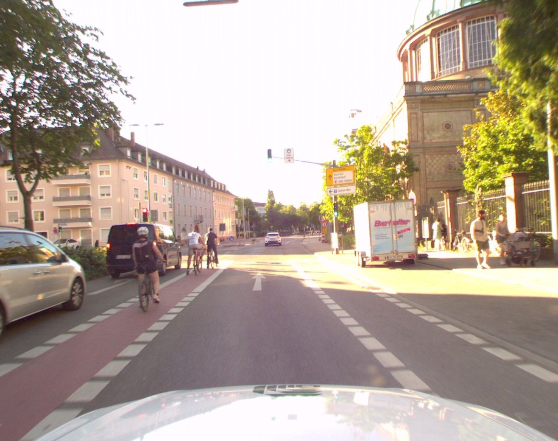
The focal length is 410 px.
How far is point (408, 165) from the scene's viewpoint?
26.0m

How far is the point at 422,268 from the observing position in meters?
15.0

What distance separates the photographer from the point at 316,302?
906 centimetres

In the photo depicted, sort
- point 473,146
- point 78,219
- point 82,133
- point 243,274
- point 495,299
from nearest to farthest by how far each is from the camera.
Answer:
point 495,299 < point 82,133 < point 243,274 < point 473,146 < point 78,219

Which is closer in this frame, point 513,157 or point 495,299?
point 495,299

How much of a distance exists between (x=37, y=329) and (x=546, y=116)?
13.0m

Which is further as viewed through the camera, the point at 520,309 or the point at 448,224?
the point at 448,224

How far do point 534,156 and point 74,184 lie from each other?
160ft

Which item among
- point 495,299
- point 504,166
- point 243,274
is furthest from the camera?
point 504,166

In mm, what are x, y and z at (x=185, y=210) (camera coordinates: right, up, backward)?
(-16710, 1657, -73371)

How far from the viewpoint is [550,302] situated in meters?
7.85

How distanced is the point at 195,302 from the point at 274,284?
3.60 metres

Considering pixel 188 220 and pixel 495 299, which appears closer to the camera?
pixel 495 299

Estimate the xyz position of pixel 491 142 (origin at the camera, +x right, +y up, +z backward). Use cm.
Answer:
(1043, 378, -2019)

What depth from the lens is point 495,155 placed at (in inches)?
808

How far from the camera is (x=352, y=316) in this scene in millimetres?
7465

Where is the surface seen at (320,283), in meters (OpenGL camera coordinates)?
(1.25, -1.89, -12.34)

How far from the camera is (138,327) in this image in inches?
269

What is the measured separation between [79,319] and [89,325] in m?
0.74

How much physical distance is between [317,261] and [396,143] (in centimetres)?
1039

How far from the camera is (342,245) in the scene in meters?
24.8

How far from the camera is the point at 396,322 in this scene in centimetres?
699

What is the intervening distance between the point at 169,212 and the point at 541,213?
56.5m
